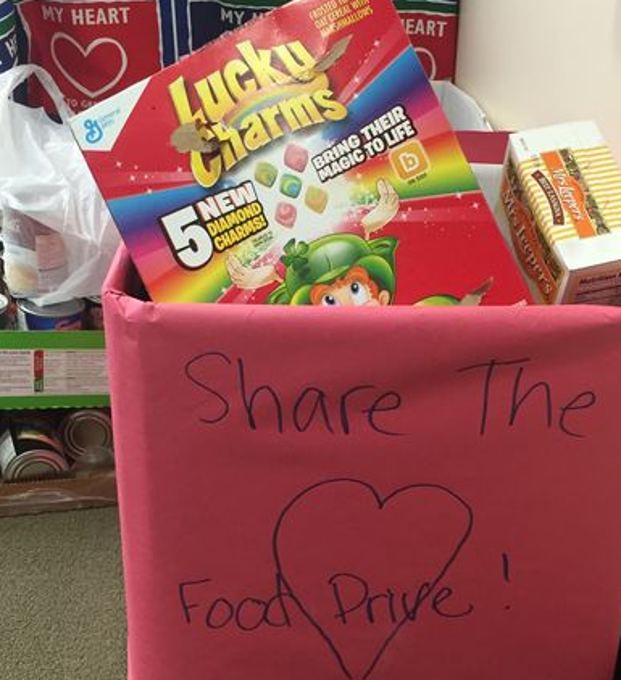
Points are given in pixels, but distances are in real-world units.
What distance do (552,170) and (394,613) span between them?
407 mm

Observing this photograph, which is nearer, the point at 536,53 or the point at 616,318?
the point at 616,318

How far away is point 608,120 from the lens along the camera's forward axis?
3.08 ft

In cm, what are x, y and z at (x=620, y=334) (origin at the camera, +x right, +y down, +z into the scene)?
(23, 0, 73)

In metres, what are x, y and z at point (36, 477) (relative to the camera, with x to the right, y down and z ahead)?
(-0.36, 0.18, 1.26)

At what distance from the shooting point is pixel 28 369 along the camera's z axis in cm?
124

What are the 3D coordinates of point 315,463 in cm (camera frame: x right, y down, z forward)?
(0, 10, 78)

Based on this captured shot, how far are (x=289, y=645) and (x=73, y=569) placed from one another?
0.42 metres

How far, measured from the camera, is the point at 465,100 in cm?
131

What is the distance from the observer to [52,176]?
117 cm

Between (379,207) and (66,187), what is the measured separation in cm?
50

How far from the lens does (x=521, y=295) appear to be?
0.82 metres

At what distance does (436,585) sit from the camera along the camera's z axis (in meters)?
0.84

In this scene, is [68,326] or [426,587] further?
[68,326]

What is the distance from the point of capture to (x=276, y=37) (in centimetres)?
83

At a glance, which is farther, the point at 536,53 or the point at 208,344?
the point at 536,53

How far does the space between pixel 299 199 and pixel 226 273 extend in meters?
0.09

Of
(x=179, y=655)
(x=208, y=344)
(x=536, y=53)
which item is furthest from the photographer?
(x=536, y=53)

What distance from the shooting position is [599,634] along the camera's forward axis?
34.1 inches

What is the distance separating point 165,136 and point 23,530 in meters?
0.66

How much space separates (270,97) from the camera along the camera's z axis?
816 mm

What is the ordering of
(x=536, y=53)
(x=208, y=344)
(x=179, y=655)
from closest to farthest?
(x=208, y=344)
(x=179, y=655)
(x=536, y=53)

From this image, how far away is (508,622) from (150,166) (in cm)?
50
